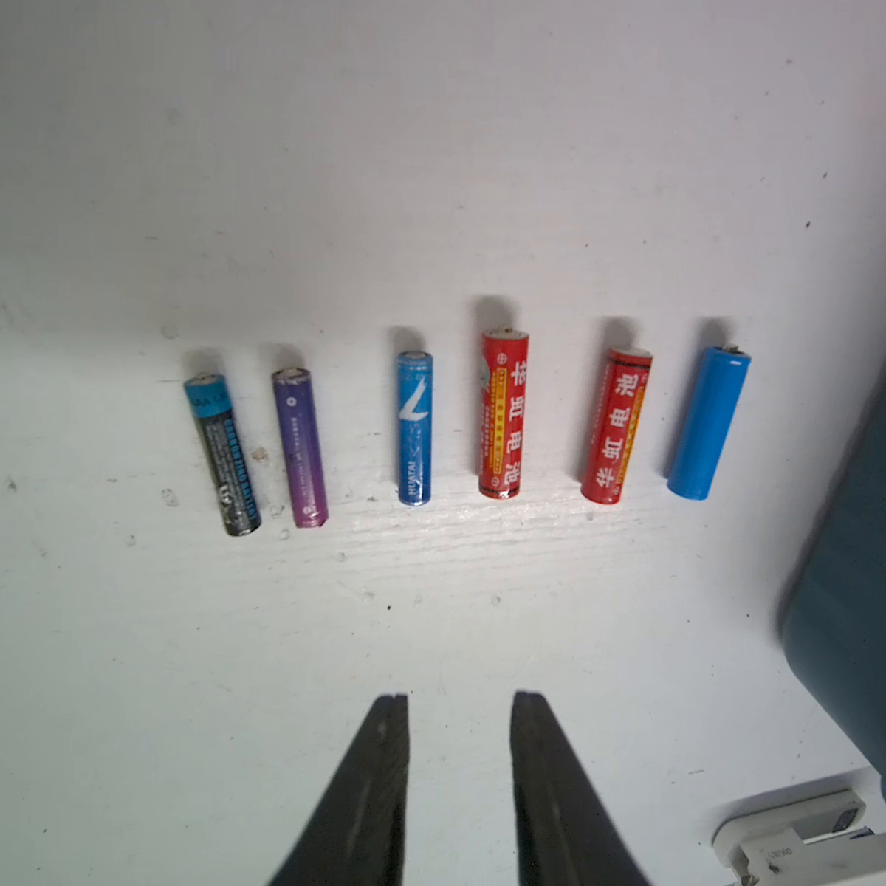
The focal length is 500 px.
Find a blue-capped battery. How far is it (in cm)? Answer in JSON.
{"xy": [725, 361], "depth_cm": 15.7}
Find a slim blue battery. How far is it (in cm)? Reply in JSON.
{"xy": [208, 395], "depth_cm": 12.6}
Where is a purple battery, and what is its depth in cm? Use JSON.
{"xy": [292, 379], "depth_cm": 12.8}
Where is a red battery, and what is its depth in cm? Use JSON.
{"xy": [627, 364], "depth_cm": 14.8}
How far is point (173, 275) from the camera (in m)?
0.122
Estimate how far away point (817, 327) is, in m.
0.174
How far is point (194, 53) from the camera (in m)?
0.108
